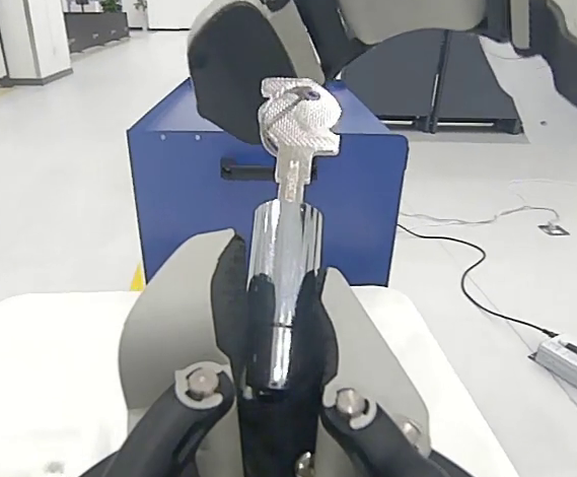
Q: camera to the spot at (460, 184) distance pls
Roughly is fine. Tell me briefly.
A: Roughly 312 cm from the viewpoint.
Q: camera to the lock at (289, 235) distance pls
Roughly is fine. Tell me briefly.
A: Roughly 13 cm from the viewpoint.
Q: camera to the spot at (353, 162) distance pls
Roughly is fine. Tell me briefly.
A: Roughly 72 cm from the viewpoint.
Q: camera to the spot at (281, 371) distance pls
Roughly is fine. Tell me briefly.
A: Roughly 11 cm from the viewpoint.
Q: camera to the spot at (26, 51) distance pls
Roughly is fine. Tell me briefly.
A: Roughly 565 cm from the viewpoint.
